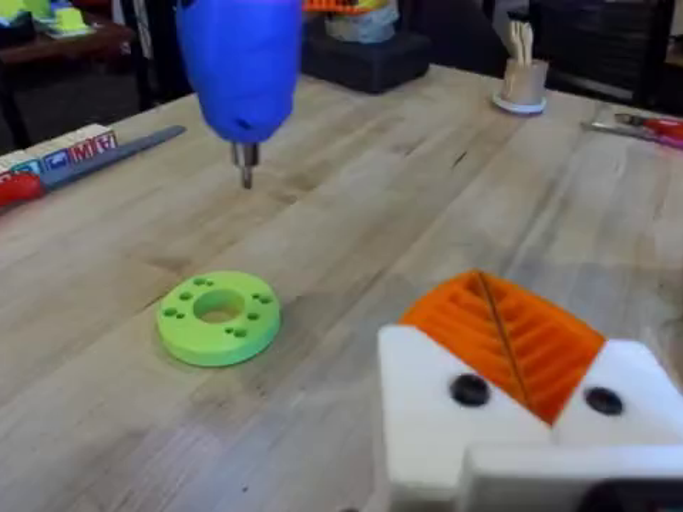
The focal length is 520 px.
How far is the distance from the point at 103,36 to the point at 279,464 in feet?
4.771

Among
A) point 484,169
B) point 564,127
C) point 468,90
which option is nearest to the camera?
point 484,169

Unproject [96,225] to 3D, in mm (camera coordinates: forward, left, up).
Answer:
(507, 236, 29)

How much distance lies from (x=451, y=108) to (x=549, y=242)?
0.356m

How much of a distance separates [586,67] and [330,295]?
1516 millimetres

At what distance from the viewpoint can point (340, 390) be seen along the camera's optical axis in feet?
1.166

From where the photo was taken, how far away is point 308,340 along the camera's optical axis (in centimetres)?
39.2

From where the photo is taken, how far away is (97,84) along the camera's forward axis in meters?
3.350

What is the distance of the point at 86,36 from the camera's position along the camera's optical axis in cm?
139.4

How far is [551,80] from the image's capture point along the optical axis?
168.3cm

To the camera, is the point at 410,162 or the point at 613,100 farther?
the point at 613,100

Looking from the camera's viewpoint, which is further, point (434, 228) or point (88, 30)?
point (88, 30)

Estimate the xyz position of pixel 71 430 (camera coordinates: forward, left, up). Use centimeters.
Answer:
(32.5, 16.7, -10.8)

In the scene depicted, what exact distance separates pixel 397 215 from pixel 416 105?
319 mm

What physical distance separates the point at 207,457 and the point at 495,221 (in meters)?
0.364

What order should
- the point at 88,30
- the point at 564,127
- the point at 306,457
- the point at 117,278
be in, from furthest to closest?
the point at 88,30
the point at 564,127
the point at 117,278
the point at 306,457

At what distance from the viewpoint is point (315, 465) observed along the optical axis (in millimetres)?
310

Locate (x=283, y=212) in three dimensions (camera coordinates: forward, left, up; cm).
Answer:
(53.5, 5.9, 4.5)

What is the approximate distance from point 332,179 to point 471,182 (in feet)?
0.531

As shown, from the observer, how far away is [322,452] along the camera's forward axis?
316 millimetres

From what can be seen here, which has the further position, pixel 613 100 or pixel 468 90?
pixel 613 100

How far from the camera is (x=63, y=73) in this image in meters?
3.490

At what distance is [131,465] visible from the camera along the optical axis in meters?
0.307
